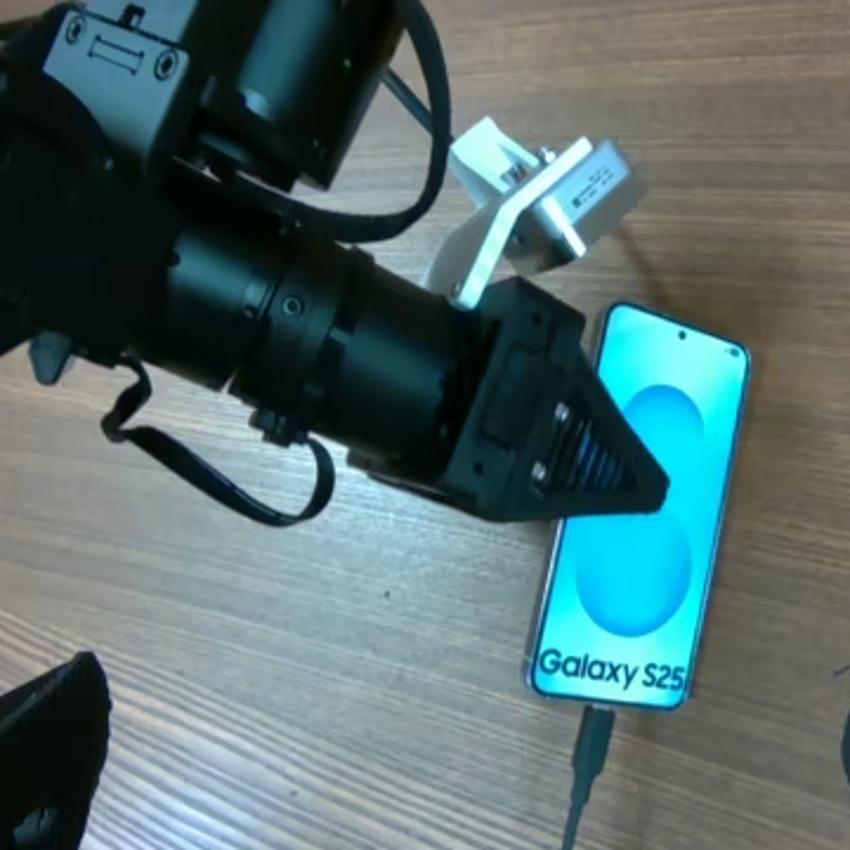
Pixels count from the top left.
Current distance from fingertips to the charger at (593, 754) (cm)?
Approximately 22.3 centimeters.
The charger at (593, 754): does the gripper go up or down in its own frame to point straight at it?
Down.
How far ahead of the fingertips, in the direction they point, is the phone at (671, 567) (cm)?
Approximately 16.9 centimeters.
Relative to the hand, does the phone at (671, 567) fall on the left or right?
Right.
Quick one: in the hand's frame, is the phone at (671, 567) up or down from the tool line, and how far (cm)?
Down by 9.9 centimeters.
